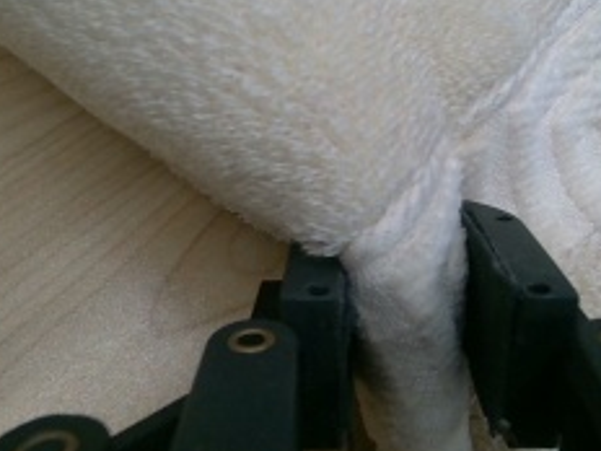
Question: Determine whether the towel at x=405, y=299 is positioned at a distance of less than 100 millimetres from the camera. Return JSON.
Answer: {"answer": true}

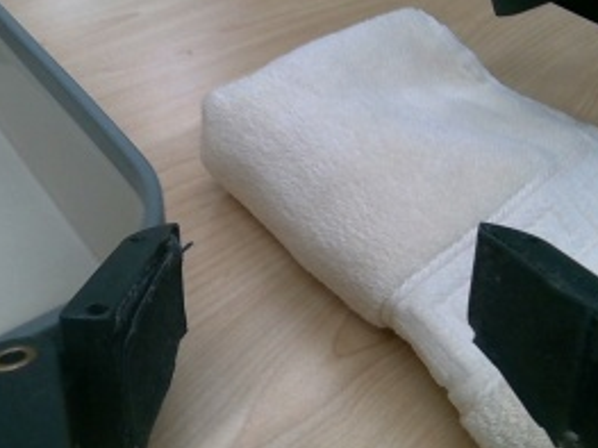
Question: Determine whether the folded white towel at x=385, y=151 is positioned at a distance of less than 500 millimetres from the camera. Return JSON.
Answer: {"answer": true}

